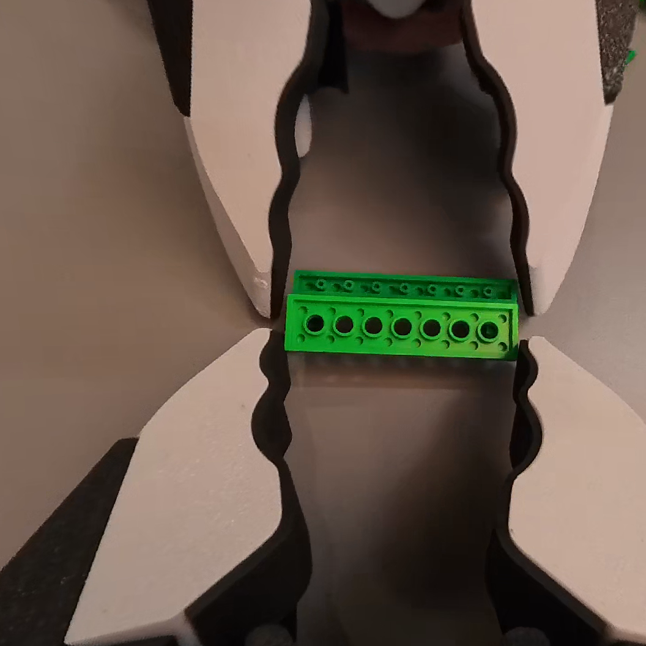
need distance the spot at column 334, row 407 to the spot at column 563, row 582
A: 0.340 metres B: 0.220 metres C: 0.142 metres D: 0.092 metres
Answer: D
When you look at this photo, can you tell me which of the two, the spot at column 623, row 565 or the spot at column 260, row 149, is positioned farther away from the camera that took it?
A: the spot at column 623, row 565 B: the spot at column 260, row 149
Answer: B
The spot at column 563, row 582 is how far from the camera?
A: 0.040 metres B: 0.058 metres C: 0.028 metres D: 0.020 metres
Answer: B
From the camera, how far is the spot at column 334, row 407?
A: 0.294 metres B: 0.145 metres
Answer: B
